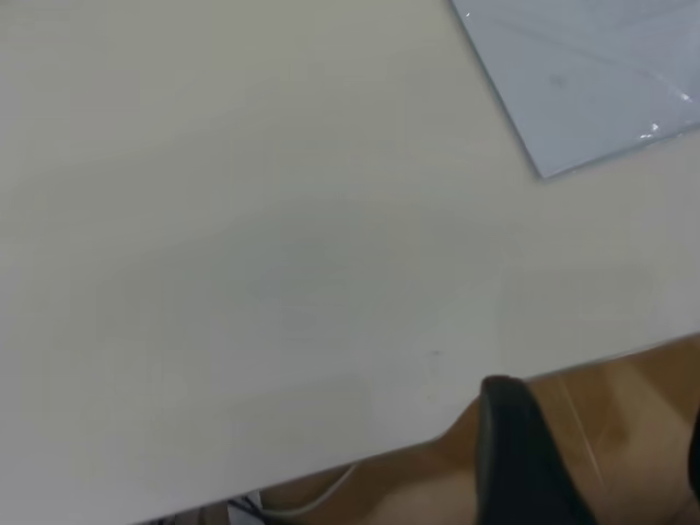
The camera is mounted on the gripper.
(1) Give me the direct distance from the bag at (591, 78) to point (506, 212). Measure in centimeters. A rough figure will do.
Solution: about 15 cm
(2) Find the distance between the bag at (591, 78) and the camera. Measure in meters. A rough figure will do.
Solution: about 0.58 m
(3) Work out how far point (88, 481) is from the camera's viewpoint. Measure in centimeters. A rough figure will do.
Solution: about 47 cm
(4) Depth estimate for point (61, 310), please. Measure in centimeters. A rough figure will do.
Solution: about 52 cm
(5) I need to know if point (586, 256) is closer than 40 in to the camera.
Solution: yes
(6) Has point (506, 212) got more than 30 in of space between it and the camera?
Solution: no
